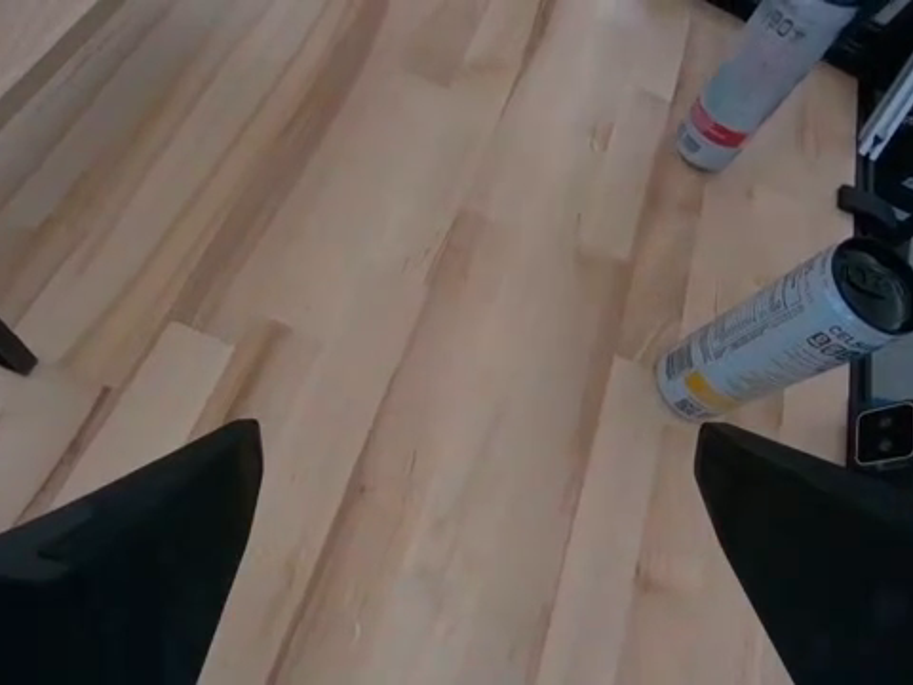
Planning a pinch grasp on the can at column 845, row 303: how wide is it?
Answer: approximately 5.2 centimetres
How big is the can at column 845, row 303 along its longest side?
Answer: approximately 15.8 centimetres
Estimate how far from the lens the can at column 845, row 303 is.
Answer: approximately 29.4 centimetres
